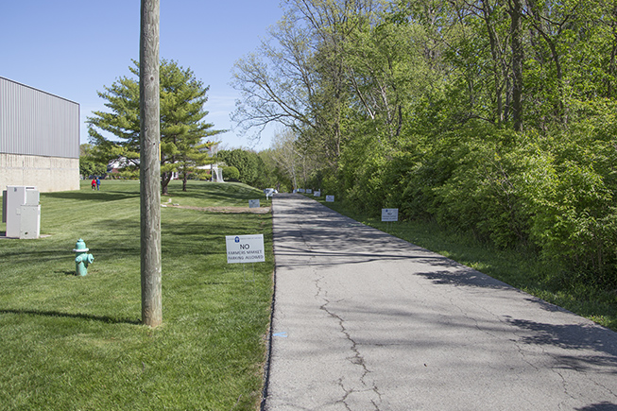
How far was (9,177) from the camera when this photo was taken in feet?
126

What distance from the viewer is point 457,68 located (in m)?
18.1

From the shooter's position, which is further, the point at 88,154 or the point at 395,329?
the point at 88,154

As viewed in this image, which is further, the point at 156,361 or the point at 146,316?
the point at 146,316

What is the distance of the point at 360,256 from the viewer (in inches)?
452

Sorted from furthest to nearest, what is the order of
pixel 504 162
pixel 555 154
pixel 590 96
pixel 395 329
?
pixel 590 96, pixel 504 162, pixel 555 154, pixel 395 329

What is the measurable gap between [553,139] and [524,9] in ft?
26.1

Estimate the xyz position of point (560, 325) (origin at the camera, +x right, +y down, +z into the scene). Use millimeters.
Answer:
(2936, 1394, 5718)

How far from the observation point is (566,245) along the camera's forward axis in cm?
771

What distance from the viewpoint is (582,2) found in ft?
41.6

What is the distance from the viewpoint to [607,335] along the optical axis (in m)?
5.31

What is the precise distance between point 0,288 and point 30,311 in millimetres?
1995

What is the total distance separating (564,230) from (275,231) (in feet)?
36.4

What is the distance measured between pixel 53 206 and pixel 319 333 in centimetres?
3143

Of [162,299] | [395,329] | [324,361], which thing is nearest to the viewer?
[324,361]

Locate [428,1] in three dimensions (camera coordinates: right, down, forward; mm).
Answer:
(4241, -7206, 17155)

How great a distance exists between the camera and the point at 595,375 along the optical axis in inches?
169

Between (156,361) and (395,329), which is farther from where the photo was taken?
(395,329)

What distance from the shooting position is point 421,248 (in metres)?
12.5

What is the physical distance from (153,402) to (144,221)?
2.34 metres

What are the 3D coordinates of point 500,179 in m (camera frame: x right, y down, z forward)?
(4.25, -0.57, 10.82)

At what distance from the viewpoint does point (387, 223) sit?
2000 centimetres

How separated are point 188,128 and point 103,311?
124 feet
